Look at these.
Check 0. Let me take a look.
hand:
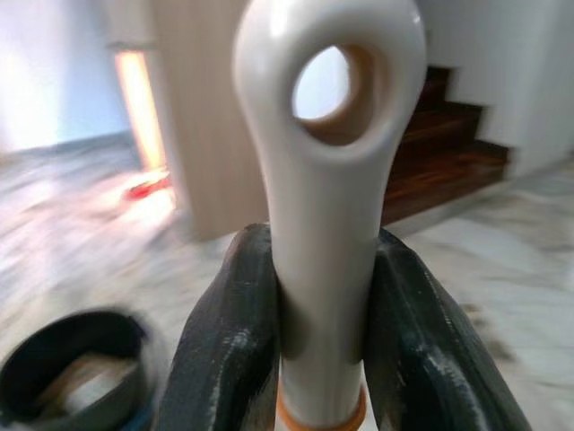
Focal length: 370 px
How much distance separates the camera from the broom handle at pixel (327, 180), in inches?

About 2.3 inches.

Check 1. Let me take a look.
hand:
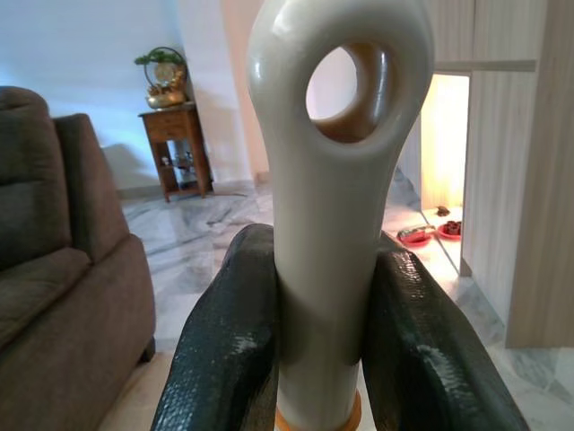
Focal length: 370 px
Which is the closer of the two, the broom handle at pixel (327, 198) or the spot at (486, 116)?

The broom handle at pixel (327, 198) is closer.

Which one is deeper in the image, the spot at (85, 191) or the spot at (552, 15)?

The spot at (85, 191) is further away.

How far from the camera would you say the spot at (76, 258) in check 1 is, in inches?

Depth: 34.6 inches.

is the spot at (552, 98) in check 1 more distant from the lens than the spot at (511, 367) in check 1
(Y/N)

N.

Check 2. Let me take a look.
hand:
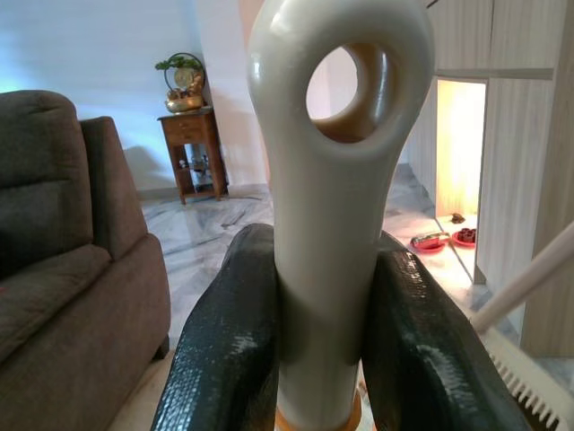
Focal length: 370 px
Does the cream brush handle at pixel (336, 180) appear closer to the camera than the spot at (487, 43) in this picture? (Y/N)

Y.

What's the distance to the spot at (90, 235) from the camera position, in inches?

That's 36.9 inches.

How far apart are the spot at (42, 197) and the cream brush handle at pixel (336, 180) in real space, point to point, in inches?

The distance is about 39.0 inches.

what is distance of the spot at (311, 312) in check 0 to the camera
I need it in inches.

I'd say 2.8 inches.

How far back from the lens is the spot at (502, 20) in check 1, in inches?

Depth: 36.7 inches.

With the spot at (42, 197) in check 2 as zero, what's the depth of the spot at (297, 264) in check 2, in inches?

Approximately -31.1 inches.

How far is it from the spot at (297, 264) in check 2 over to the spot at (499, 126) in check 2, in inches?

I get 48.8 inches.

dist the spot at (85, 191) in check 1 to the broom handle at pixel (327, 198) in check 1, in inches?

Somewhere around 40.3 inches.

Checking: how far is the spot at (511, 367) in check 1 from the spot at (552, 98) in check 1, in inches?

About 28.2 inches.

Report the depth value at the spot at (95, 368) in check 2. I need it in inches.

Somewhere near 34.2 inches.

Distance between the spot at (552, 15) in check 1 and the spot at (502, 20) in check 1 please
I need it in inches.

~7.4 inches

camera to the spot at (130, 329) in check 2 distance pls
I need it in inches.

Its depth is about 38.7 inches.

